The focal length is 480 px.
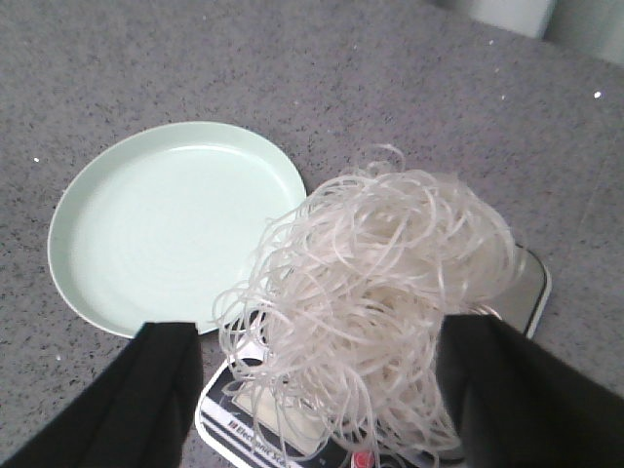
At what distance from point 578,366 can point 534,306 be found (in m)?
0.043

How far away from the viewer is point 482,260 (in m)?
0.259

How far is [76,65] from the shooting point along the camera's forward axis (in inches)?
18.25

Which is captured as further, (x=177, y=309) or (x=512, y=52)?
(x=512, y=52)

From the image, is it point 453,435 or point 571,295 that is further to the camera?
point 571,295

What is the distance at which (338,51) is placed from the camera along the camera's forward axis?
0.472m

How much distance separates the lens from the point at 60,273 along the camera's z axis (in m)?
0.327

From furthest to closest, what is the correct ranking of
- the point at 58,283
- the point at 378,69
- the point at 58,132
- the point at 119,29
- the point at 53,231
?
the point at 119,29 → the point at 378,69 → the point at 58,132 → the point at 53,231 → the point at 58,283

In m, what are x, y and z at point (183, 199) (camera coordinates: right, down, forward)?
(-0.097, -0.018, 0.374)

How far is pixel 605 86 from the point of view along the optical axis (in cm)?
44.2

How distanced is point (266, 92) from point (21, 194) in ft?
0.720

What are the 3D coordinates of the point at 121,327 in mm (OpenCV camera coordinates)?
(-120, 67, 308)

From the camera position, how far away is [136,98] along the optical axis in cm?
43.8

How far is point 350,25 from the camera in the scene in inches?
19.40

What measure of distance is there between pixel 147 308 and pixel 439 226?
198 mm

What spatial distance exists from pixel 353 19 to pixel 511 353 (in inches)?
18.51

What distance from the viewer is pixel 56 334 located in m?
0.319

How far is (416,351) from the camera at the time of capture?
237 millimetres

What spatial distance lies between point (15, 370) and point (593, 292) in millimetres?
387

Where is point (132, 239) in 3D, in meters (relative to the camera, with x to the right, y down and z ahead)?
(-0.130, 0.012, 0.355)

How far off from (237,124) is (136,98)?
0.099 m

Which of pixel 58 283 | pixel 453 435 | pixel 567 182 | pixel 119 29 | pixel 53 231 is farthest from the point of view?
pixel 119 29
